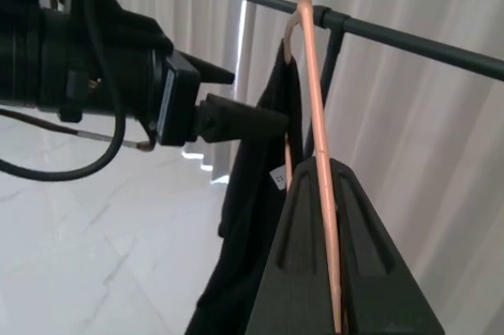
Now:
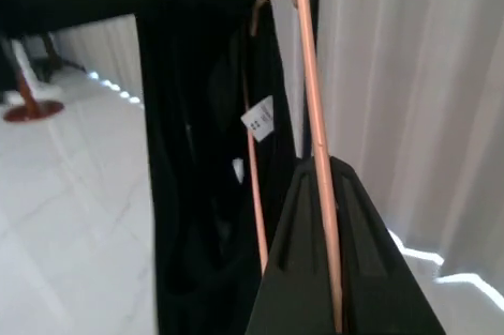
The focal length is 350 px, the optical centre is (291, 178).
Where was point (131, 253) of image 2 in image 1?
[100, 256]
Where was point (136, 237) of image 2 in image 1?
[108, 240]
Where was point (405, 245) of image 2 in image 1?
hidden
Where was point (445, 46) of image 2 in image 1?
[433, 113]
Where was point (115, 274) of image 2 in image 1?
[80, 275]
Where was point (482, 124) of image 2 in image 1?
[456, 188]
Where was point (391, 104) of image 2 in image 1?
[378, 155]
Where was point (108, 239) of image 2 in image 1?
[80, 238]
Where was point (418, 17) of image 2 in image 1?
[414, 84]
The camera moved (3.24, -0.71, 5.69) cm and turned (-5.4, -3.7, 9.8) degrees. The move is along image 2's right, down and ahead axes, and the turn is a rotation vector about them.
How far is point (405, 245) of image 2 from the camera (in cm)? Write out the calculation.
Match in image 1: hidden, so can't triangulate
Depth ≈ 146.3 cm
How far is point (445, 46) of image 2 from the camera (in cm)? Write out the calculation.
Match in image 1: (433, 113)
Lens distortion: small
Without the rotation = (433, 113) rotated by (5.4, 3.7, -9.8) degrees = (447, 49)
Shift in y = 49 - 46 = 3 px, too small to triangulate
Depth ≈ 104.6 cm
